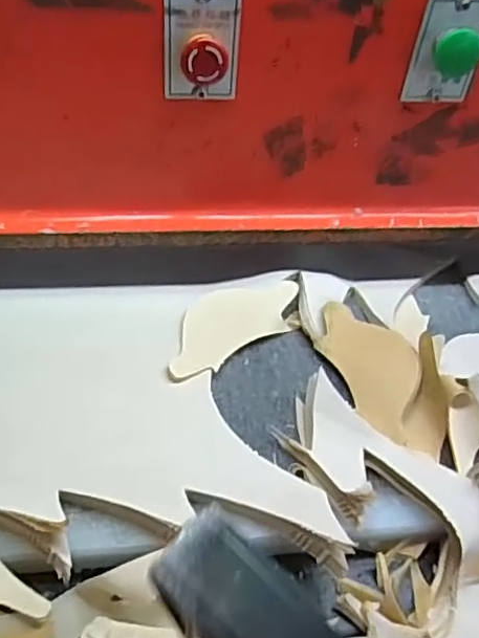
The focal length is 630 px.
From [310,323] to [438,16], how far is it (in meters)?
0.295

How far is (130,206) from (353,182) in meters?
0.223

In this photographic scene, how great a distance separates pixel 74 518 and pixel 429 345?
346 mm

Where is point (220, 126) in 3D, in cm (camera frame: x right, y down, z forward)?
(-1.7, -17.2, 56.4)

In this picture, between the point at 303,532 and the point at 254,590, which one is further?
the point at 303,532

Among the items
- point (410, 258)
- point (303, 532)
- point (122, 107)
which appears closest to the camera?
point (303, 532)

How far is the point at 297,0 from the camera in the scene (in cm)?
49.4

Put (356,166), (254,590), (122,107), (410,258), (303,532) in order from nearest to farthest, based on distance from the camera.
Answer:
(254,590) → (303,532) → (122,107) → (356,166) → (410,258)

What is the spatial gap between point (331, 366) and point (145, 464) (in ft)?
0.674

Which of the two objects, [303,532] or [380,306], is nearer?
[303,532]

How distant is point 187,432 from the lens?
55.1 cm

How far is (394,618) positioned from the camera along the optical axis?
48.6cm

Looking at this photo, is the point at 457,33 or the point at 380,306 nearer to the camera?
the point at 457,33

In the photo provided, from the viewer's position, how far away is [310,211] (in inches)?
25.53

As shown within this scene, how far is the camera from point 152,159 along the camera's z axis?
57.6 cm

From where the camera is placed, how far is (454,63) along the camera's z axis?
0.545 m

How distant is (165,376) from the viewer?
0.586m

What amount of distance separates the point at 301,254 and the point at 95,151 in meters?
0.250

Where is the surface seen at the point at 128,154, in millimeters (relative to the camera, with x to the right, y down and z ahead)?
(-100, -148, 568)

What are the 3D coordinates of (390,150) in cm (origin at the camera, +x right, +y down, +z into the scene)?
(14.4, -16.1, 60.5)

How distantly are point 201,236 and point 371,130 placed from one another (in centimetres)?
18.9

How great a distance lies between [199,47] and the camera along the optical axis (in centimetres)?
48.8

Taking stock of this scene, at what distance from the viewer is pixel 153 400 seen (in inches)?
22.55
